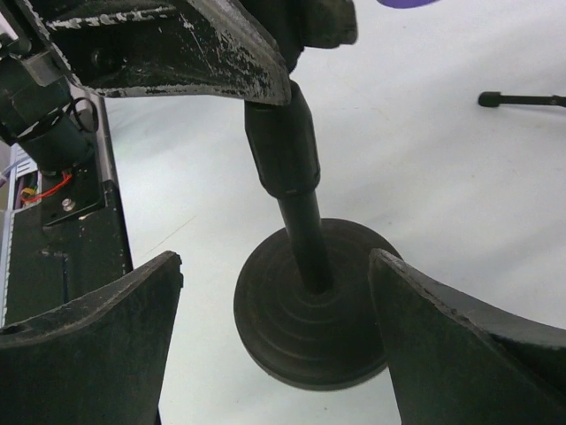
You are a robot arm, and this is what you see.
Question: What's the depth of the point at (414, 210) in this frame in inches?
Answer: approximately 13.8 in

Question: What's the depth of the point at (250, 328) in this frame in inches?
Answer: approximately 9.2 in

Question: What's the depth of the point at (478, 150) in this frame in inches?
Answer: approximately 15.0 in

